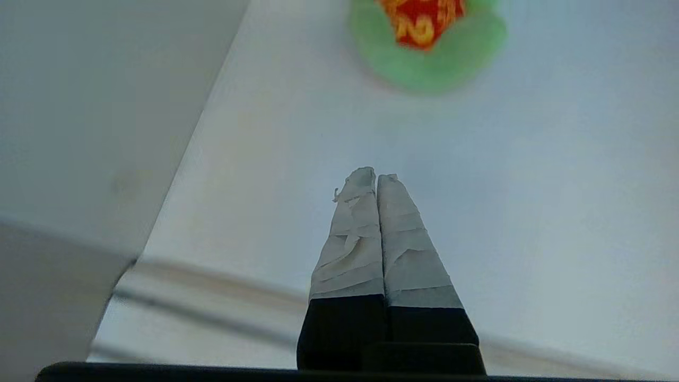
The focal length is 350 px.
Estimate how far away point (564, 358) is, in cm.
21.1
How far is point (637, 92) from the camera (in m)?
0.254
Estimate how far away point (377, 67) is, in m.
0.288
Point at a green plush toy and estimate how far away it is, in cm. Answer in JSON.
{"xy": [426, 58], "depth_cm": 28.5}
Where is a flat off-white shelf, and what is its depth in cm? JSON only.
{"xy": [530, 185], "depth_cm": 24.4}
